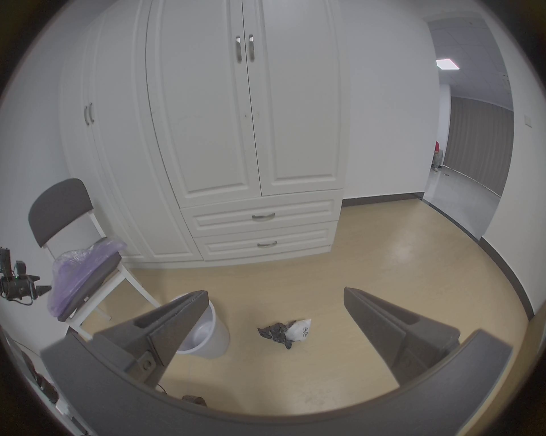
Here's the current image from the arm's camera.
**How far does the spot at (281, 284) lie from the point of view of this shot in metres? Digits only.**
0.762

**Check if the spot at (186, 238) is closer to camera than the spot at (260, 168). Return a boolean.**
false

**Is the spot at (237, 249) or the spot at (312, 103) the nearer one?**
spot at (312, 103)

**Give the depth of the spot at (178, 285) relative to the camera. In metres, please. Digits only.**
0.762

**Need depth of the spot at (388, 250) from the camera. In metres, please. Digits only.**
0.862

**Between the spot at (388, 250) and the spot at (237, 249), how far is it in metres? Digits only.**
1.008

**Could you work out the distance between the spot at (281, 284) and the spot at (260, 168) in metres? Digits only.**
0.598

